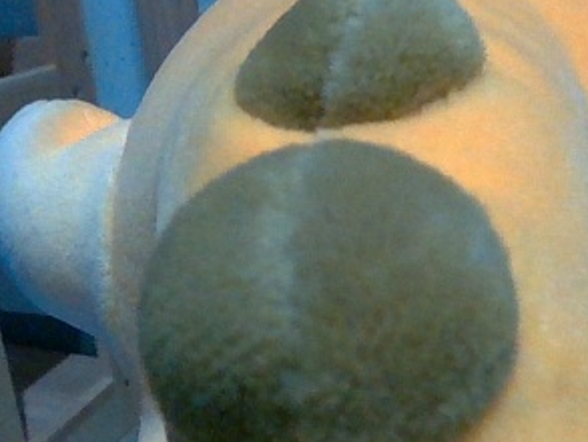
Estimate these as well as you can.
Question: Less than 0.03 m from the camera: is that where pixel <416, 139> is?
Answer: no

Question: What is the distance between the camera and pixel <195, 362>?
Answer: about 0.061 m

